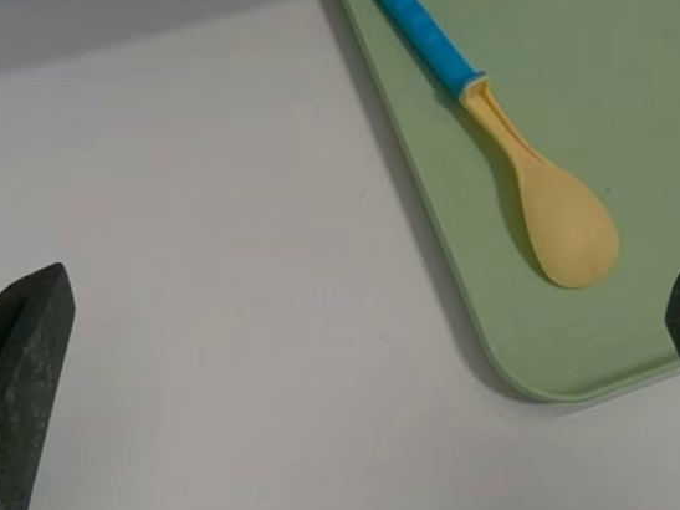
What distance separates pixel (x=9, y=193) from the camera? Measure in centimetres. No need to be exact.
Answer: 35cm.
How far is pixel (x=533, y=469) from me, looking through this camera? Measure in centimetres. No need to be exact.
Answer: 33cm.
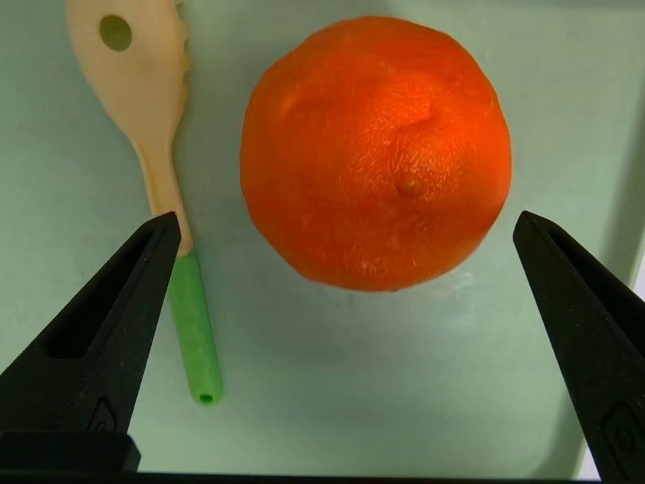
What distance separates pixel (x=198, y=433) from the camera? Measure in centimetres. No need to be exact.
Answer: 21cm.
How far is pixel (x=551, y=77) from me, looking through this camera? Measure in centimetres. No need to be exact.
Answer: 16cm.
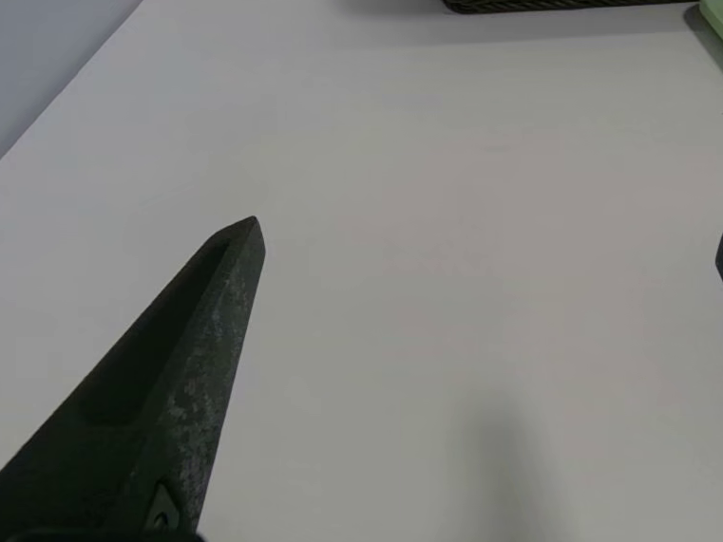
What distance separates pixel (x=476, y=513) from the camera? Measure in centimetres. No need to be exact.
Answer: 18cm.
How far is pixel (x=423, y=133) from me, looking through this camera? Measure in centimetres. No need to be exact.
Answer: 33cm.
